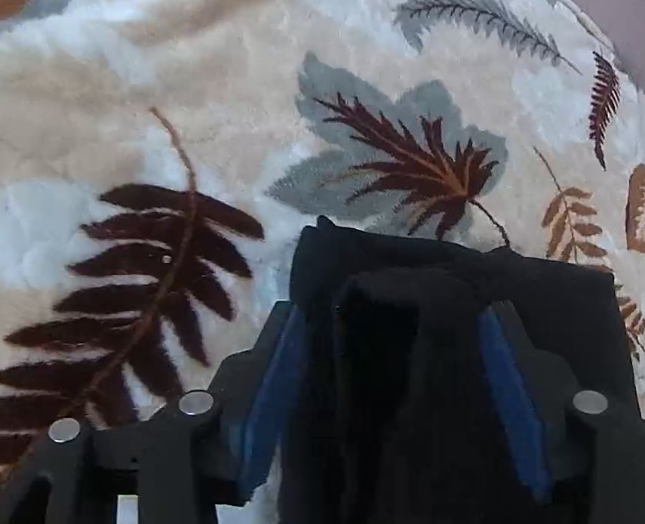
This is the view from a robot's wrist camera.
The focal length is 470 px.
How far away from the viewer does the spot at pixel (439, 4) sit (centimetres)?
Approx. 30.4 cm
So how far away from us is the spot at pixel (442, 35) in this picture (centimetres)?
Approx. 29.3 cm
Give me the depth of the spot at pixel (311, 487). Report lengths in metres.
Approx. 0.140 m
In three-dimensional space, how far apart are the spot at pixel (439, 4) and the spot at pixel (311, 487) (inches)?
Approx. 12.9 in
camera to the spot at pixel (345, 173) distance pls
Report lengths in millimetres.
Approx. 216 mm
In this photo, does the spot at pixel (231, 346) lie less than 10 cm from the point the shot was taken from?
No
